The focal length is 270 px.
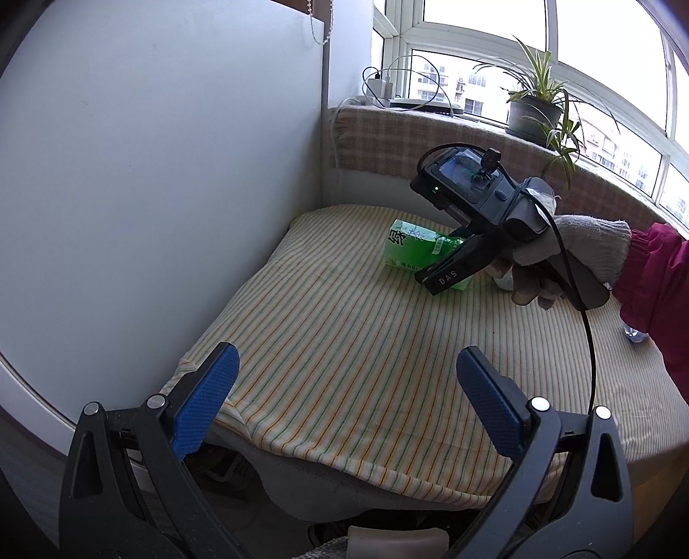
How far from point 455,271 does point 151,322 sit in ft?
0.996

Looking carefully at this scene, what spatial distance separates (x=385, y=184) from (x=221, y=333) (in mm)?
413

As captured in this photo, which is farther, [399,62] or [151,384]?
[399,62]

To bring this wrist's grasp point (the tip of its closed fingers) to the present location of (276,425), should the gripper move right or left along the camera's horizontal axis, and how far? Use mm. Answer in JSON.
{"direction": "left", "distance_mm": 54}

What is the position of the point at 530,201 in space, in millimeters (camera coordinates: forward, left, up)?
(167, -146, 56)

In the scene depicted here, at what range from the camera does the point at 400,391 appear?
0.210 m

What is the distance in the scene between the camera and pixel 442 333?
26.4cm

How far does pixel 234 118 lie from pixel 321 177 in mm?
301

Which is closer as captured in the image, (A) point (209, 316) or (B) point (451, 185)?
(B) point (451, 185)

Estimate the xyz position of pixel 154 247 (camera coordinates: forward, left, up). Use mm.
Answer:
(207, 184, 24)

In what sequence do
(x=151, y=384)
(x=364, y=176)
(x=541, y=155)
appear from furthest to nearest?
(x=364, y=176)
(x=541, y=155)
(x=151, y=384)

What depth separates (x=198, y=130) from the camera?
216 millimetres

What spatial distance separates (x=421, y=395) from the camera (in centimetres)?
20.7

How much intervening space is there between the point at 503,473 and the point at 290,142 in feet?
1.679

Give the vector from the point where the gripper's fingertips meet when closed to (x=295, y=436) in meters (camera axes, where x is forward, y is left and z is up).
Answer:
(0.042, 0.039, -0.091)

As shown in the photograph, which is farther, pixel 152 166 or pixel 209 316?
pixel 209 316

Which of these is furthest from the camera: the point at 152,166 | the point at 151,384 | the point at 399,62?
the point at 399,62

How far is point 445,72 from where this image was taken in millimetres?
875

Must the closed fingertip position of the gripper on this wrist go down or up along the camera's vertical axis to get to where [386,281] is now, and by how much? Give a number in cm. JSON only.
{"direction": "up", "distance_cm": 2.4}

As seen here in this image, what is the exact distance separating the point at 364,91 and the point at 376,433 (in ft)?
2.379

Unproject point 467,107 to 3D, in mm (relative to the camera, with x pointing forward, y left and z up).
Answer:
(942, -552, 751)

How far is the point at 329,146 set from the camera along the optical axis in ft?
1.651

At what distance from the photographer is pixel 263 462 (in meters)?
0.161

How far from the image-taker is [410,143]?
0.446 metres

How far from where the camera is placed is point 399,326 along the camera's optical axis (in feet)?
0.890

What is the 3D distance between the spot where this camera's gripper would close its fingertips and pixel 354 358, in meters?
0.116

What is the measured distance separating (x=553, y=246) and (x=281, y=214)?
1.299ft
